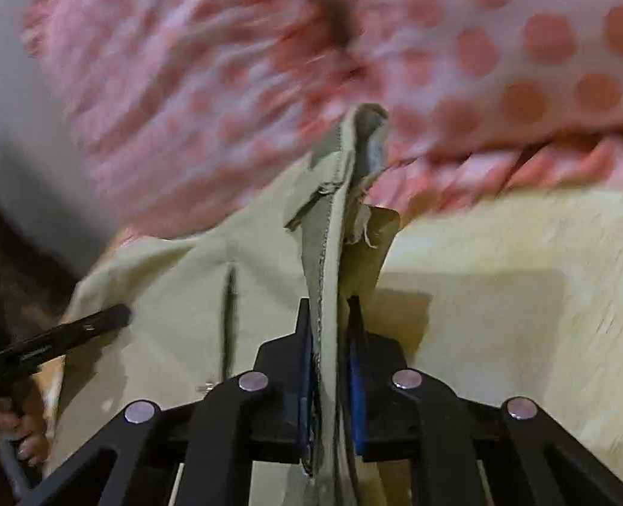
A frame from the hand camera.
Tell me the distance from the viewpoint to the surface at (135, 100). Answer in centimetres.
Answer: 34.0 centimetres.
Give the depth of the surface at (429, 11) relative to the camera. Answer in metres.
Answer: 0.169 metres.
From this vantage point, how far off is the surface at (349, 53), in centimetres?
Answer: 29.7 centimetres.
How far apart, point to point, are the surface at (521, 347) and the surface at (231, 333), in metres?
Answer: 0.159 metres.
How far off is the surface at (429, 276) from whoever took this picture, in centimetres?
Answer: 20.6 centimetres.
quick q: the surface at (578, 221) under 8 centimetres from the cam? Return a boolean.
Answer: False
